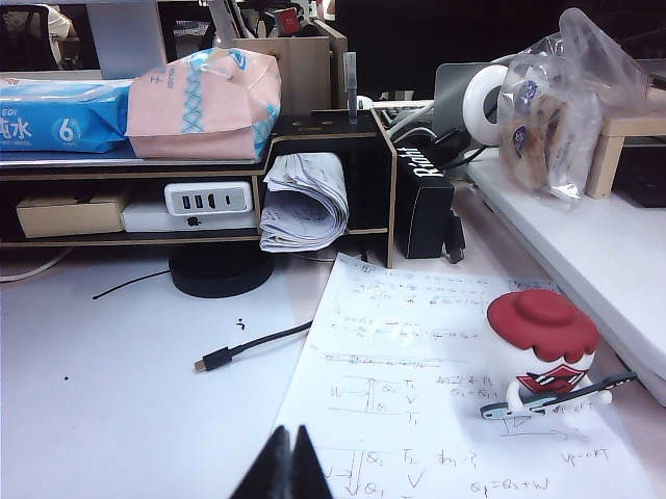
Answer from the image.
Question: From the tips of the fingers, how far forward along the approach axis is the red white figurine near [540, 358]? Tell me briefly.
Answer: That'd be 14.1 centimetres.

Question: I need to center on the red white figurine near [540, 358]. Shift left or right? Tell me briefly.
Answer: It's right for the red white figurine near [540, 358].

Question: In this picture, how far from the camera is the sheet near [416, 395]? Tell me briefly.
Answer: Close to 32.3 centimetres.

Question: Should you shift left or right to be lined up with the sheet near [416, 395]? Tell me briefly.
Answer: For the sheet near [416, 395], it's right.

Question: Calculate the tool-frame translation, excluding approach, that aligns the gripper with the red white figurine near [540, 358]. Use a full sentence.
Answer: The gripper should go 12.2 centimetres to the right and 11.6 centimetres down.

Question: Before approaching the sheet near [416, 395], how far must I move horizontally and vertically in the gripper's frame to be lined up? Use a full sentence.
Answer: The gripper should go 5.9 centimetres to the right and 17.3 centimetres down.

